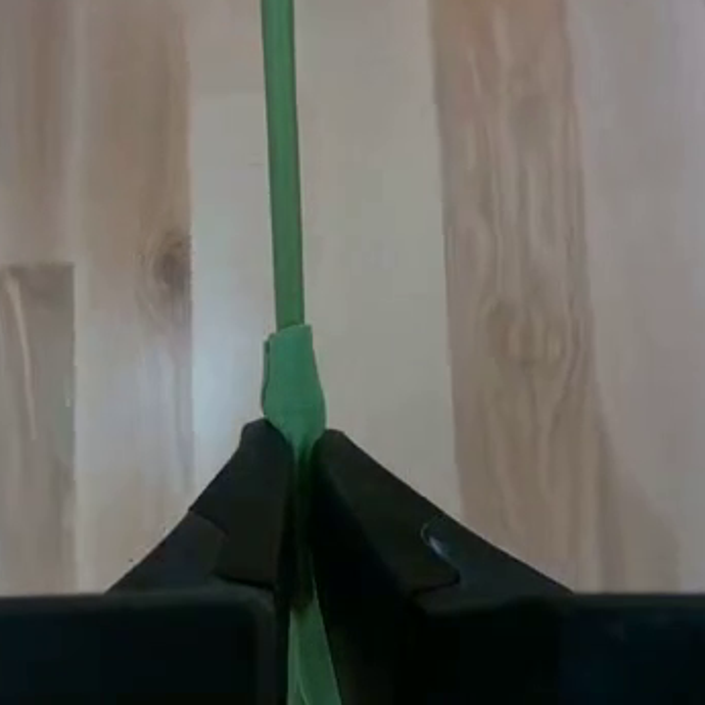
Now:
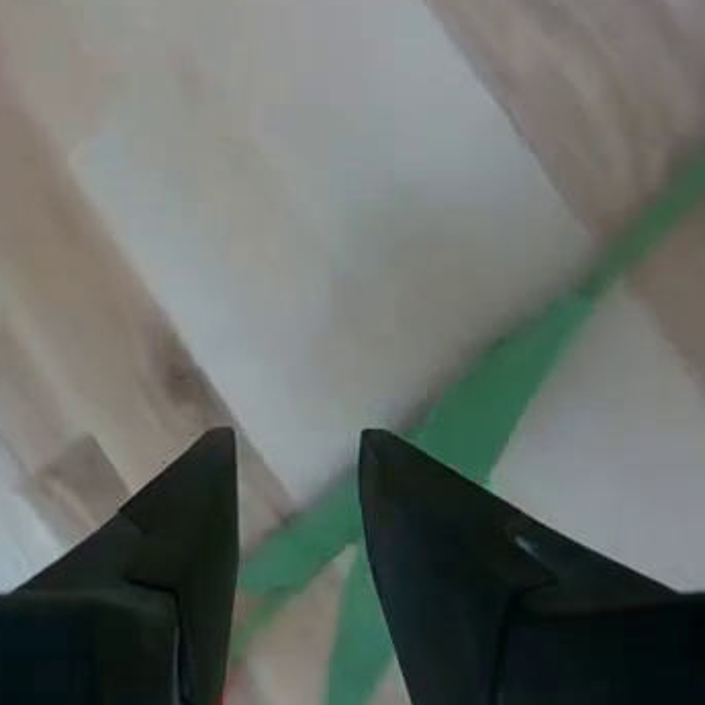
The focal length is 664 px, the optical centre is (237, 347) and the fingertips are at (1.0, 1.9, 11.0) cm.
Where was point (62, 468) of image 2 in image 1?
[26, 274]
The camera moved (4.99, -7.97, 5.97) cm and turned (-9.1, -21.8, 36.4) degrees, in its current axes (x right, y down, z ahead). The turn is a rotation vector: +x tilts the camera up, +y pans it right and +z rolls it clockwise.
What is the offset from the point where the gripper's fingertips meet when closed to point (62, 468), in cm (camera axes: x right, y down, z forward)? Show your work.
Same point in image 1: (26, 274)
Lens distortion: small
Without the rotation = (26, 274) rotated by (9.1, 21.8, -36.4) degrees = (234, 237)
Shift in y = 237 − 468 = -231 px
Pixels from centre = 237 − 347 = -110 px
Depth = (focal length × move down − pixels from centre × move ahead) / shift = (664 × (-7.97) − (-110) × 5.97) / (-231) = (-5292.08 − (-656.7)) / (-231) = -4635.38 / (-231) = 20.1 cm
Right of the camera = (x − centre x) × depth / focal length = (62 − 237) × 20.1 / 664 = -5.3 cm
Down from the camera = (y − centre y) × depth / focal length = (468 − 347) × 20.1 / 664 = 3.7 cm
Offset = (right, down, depth) − fingertips = (-5.3, 3.7, 20.1) − (1.0, 1.9, 11.0) = (-6.3, 1.8, 9.1) cm
If I closed now, would that point be between the fingertips? no
